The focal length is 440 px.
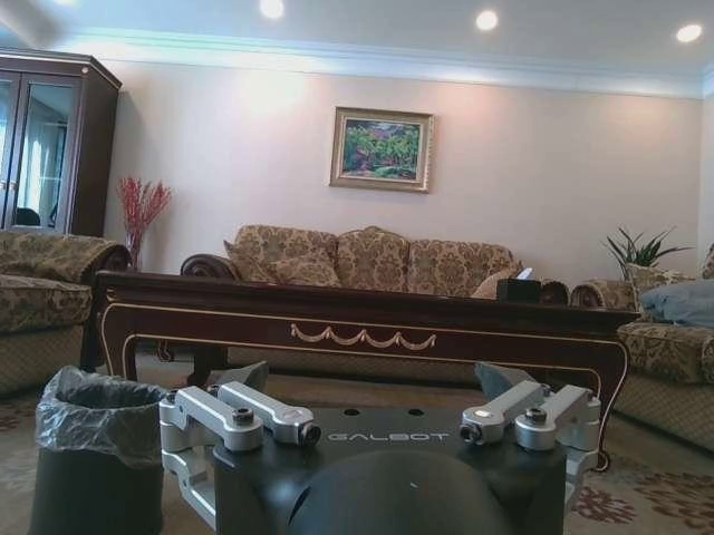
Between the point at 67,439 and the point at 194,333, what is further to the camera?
the point at 194,333

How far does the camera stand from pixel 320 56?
11.845 feet

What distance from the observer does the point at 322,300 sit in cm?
137.5

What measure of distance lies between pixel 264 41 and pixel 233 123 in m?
0.72

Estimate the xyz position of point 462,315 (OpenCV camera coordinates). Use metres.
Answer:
(0.348, 0.142, 1.371)

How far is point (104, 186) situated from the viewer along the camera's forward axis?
3.49m

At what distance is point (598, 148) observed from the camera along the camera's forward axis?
139.75 inches

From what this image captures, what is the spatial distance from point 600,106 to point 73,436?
4.14 m

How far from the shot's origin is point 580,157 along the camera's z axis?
354.6 centimetres

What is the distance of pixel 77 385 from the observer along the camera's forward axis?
2.909ft

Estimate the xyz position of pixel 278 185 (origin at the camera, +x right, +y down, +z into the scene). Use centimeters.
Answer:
(-59.4, -69.3, 355.8)

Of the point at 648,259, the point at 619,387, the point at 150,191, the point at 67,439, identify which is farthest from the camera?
the point at 150,191

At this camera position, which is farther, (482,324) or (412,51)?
(412,51)

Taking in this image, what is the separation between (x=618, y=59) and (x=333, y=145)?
2.39m

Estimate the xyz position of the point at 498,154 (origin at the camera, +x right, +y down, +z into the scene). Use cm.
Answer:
(119.6, -95.0, 355.5)

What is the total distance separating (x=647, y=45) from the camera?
128.59 inches

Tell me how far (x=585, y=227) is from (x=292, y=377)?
2621 millimetres

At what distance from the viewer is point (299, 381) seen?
238.3 centimetres

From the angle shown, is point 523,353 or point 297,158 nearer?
point 523,353

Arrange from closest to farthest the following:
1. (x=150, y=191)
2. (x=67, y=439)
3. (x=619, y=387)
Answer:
(x=67, y=439) < (x=619, y=387) < (x=150, y=191)

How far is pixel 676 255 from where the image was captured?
3490mm

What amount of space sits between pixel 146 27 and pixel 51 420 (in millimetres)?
3749

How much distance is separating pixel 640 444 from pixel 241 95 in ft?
11.52
